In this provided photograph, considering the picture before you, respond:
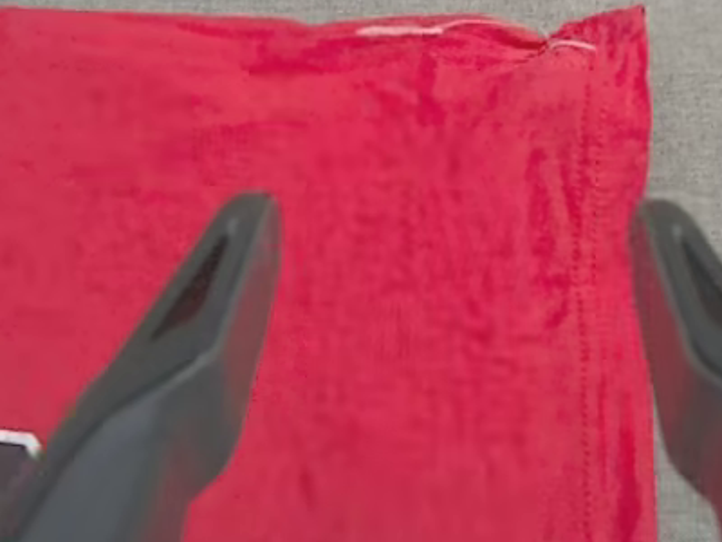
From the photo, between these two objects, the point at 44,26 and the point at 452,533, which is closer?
the point at 452,533

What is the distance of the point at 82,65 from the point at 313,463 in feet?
0.443

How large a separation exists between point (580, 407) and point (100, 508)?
151 mm

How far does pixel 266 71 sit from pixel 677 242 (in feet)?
0.579

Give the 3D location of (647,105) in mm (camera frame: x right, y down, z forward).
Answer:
(77, -44, 233)

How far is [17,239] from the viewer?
242 mm

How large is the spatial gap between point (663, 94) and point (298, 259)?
0.110m

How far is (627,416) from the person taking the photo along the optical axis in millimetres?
204

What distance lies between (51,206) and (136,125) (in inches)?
1.24

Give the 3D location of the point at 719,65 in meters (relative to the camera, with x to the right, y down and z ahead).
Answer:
(0.102, -0.058, 0.241)

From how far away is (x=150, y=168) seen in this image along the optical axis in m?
0.246

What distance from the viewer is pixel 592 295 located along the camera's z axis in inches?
8.45

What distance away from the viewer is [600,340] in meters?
0.211

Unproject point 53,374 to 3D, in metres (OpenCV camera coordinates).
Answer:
(-0.074, 0.024, 0.224)

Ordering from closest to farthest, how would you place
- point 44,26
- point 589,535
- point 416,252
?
point 589,535
point 416,252
point 44,26

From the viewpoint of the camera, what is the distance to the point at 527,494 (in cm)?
19.9

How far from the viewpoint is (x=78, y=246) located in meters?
0.239

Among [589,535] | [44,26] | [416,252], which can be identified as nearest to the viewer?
[589,535]

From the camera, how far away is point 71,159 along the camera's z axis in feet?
0.821

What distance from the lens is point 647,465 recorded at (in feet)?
0.656

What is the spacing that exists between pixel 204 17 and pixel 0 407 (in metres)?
0.123

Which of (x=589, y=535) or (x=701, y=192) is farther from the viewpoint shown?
(x=701, y=192)

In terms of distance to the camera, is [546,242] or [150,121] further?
[150,121]
